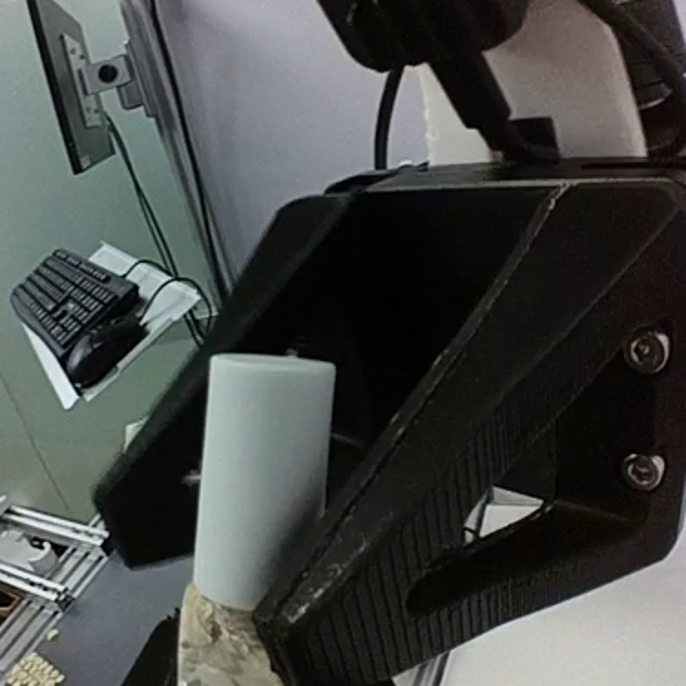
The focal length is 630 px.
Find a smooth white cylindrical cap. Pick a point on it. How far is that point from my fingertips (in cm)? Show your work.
Where the fingertips would meet: pixel (274, 638), depth: about 9.4 cm
Smooth white cylindrical cap: pixel (267, 422), depth: about 7.5 cm
Ahead = object depth - fingertip depth = 7.5 - 9.4 = -1.9 cm
Right of the fingertips: about -0.1 cm
Down from the fingertips: about -3.9 cm
Total distance = sqrt(ahead^2 + right^2 + down^2) = sqrt((-1.9)^2 + (-0.1)^2 + (-3.9)^2) = 4.3 cm
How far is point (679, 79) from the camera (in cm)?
9.4
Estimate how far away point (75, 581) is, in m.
0.837
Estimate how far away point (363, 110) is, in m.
0.645
